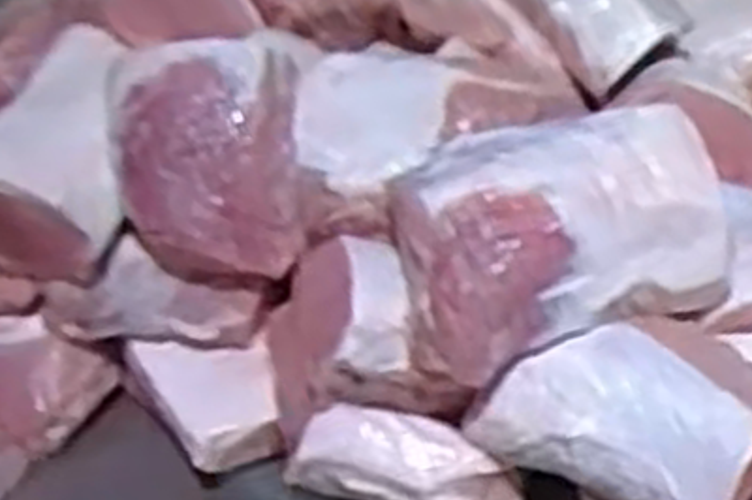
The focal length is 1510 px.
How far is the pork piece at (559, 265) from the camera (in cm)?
87.8
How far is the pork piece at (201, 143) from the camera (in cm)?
93.2
